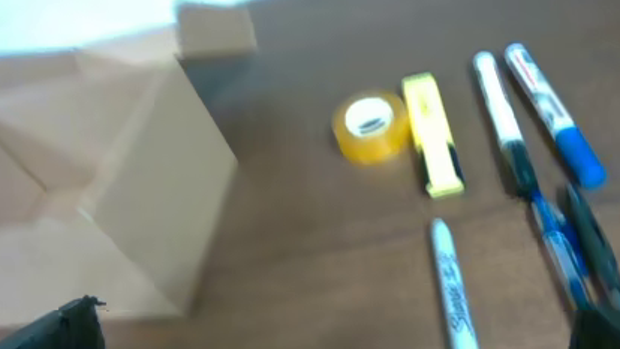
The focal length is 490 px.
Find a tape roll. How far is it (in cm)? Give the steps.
Location: (370, 119)
Edge pixels: (337, 138), (407, 115)
Span in the image = √((407 − 337)² + (138 − 115)²) = 74 px
Real span ≈ 5.2 cm
Depth = focal length × real span / span in the image = 490 × 5.2 / 74 = 34.4 cm
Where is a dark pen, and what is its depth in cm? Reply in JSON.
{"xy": [596, 250], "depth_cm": 24.4}
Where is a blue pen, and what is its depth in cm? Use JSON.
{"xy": [574, 147], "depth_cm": 28.6}
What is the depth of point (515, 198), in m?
0.290
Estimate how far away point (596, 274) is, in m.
0.242
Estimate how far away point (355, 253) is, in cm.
29.4
